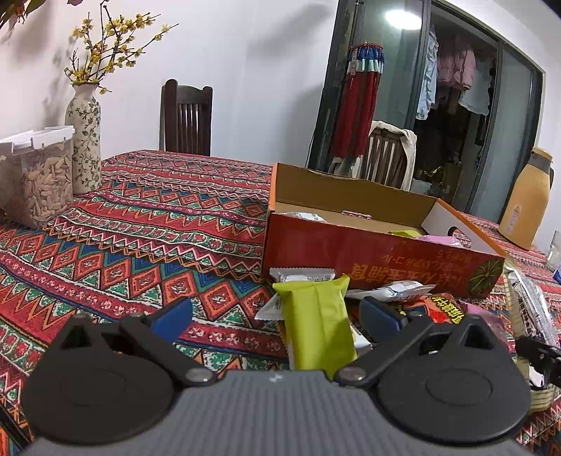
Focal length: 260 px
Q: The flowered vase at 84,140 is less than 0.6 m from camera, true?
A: yes
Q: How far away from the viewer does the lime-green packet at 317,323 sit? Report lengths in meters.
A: 0.166
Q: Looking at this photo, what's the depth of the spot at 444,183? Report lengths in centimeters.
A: 345.0
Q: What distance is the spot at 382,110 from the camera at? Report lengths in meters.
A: 1.880
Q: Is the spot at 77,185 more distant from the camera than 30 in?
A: no
